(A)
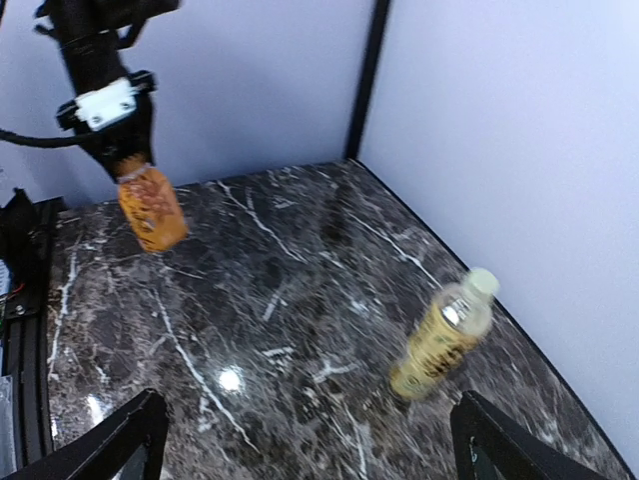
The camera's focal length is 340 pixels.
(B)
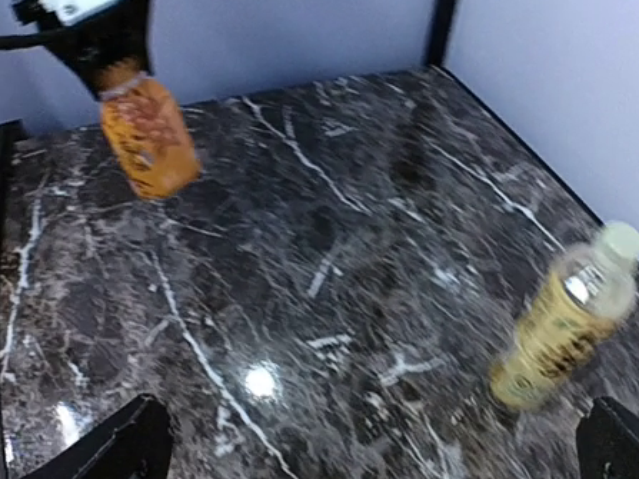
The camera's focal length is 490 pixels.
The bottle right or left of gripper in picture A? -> Right
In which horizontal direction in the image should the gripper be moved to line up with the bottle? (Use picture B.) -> Right
